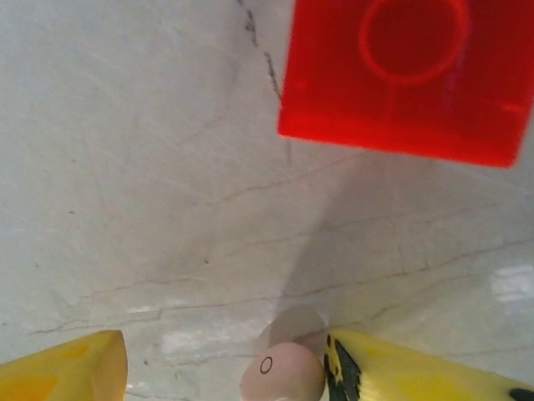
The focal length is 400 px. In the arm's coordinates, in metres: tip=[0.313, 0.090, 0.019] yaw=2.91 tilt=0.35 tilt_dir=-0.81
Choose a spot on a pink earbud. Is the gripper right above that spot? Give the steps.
Pink earbud: pixel (281, 383)
Going straight down, the gripper lands at: (235, 329)
Error right in the image ≈ 0.013 m
Error up in the image ≈ -0.004 m
Image right, in the arm's axes = (cos(yaw), sin(yaw)) = (cos(2.91), sin(2.91)) = (-0.973, 0.230)
Image up, in the arm's axes = (-sin(yaw), cos(yaw)) = (-0.230, -0.973)
Move = error right × image right + error up × image up = 0.013 × (-0.973, 0.230) + (-0.004) × (-0.230, -0.973) = (-0.012, 0.007) m
Target = tip + move = (0.313, 0.090) + (-0.012, 0.007) = (0.301, 0.097) m
Distance to move = √((-0.012)² + 0.007²) = 0.014 m
Lined up (within 0.02 m)? 0.014 < 0.02, so yes
